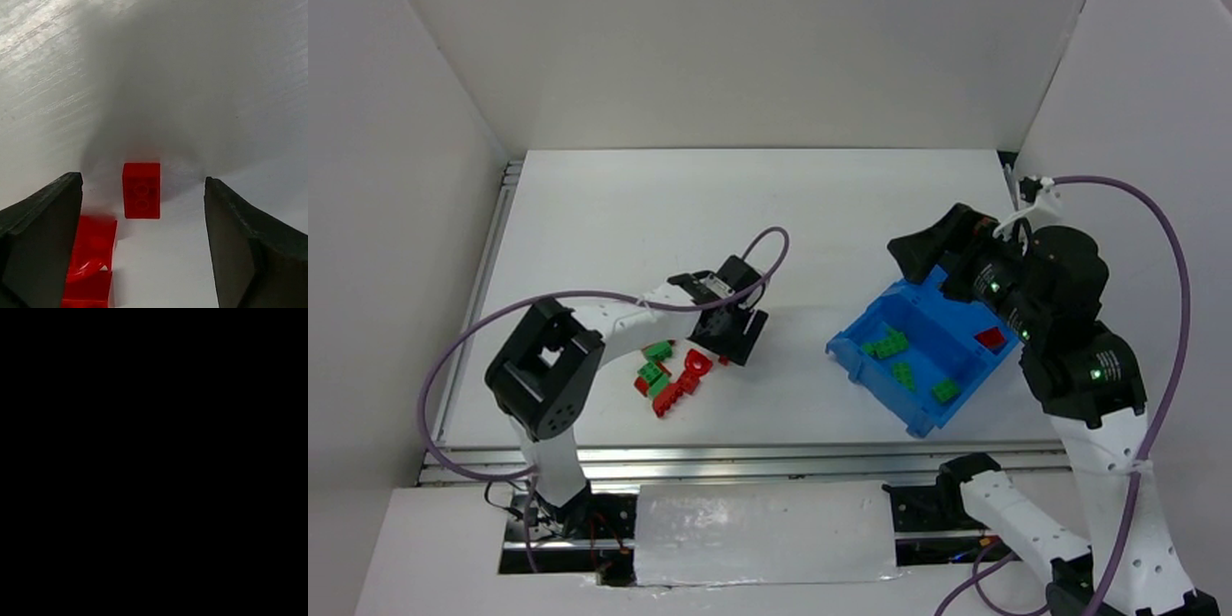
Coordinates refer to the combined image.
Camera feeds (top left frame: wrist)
What is the longest dimension of the small red brick @ (141, 189)? (Unit: inches) Number only. -> 1.0
How much jaw opening does the small red brick @ (141, 189) require? (Unit: inches) Number only. -> 0.6
